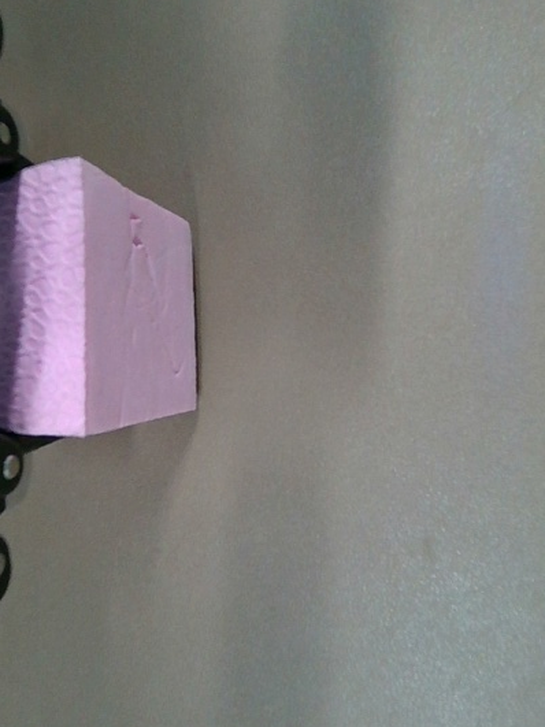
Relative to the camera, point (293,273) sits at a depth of seventeen centimetres.
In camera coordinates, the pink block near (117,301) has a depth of twelve centimetres.
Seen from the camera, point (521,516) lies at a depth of sixteen centimetres.
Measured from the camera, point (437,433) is sixteen centimetres away.
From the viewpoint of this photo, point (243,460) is eighteen centimetres away.
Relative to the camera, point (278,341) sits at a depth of seventeen centimetres.
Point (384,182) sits seventeen centimetres from the camera.
